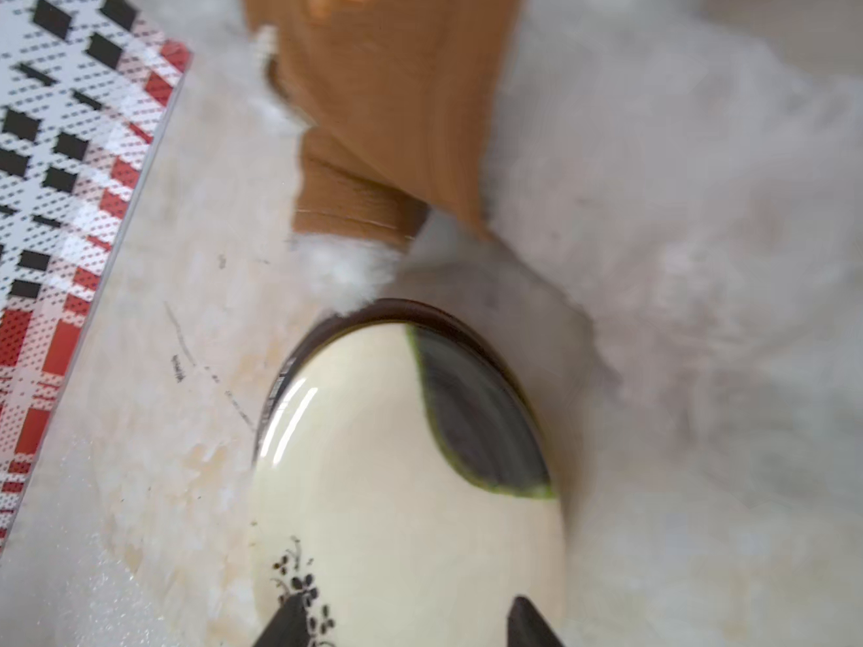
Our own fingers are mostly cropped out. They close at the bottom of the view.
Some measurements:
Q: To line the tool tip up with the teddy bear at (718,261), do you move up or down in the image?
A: up
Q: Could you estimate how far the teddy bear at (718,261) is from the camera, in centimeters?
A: 8.1
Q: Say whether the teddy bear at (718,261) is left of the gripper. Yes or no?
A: no
